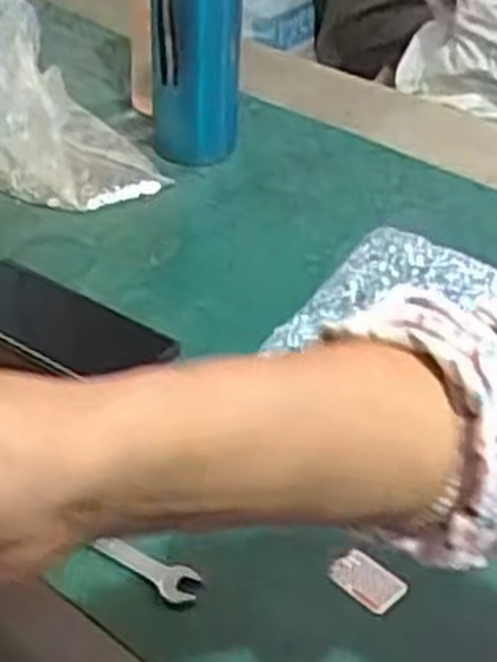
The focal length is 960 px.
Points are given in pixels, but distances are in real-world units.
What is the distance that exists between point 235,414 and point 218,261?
1.707ft

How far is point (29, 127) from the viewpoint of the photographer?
78.9 cm

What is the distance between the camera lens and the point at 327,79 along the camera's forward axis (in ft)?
3.284

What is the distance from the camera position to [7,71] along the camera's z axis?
0.787 meters

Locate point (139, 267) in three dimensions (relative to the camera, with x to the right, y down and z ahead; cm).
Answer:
(-8.5, -4.9, 75.2)

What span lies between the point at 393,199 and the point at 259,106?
168 mm

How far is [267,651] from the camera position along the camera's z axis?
0.505m

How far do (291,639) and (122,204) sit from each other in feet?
1.345

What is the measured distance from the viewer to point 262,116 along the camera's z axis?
0.937 metres

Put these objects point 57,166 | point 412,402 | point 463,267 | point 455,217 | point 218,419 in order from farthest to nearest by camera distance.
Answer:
point 455,217 → point 57,166 → point 463,267 → point 412,402 → point 218,419

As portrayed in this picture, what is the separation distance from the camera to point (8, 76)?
78.7 cm

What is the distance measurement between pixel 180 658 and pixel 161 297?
312 millimetres

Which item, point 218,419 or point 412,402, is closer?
point 218,419

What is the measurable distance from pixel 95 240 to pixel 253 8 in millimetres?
944

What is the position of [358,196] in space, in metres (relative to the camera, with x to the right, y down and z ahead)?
(0.096, -0.116, 0.872)

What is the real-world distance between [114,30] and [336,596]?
2.204ft

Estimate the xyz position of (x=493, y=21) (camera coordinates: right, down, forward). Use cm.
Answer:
(34.5, -43.7, 146.0)

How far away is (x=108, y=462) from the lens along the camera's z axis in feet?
0.816

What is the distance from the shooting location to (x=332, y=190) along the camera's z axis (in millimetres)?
875

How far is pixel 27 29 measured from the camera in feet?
2.619

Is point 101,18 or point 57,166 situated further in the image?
point 101,18

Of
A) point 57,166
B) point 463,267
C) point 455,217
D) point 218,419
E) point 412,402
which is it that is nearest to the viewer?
point 218,419

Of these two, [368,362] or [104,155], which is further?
[104,155]
